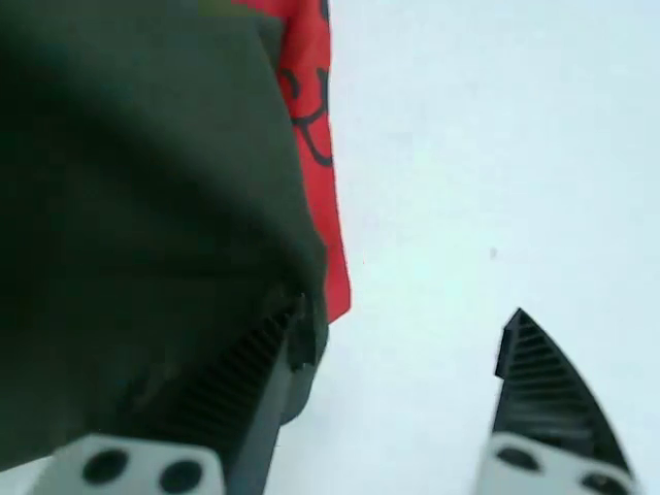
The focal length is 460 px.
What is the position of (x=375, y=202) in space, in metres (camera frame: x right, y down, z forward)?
(0.015, -0.019, 0.196)

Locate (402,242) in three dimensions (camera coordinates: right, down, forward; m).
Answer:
(0.027, -0.002, 0.202)

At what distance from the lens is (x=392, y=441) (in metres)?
0.21

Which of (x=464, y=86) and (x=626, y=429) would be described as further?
(x=626, y=429)

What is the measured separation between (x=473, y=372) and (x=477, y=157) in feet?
0.32

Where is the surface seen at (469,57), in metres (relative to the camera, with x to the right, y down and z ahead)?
(0.055, -0.081, 0.197)

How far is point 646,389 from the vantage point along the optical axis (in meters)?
0.24

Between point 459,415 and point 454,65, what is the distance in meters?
0.16

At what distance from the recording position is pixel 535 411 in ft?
0.29

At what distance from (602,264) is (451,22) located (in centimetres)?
13.4

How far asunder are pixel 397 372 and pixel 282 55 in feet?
0.46

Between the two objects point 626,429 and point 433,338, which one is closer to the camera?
point 433,338

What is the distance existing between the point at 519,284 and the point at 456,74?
9.8 cm

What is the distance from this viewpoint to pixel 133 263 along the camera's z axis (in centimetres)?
13.5

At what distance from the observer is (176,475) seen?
0.239 feet

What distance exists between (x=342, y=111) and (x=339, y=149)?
0.58 inches

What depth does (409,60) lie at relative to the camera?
0.629 ft

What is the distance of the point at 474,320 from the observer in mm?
214

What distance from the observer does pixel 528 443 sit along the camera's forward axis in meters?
0.08

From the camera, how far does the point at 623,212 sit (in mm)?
224
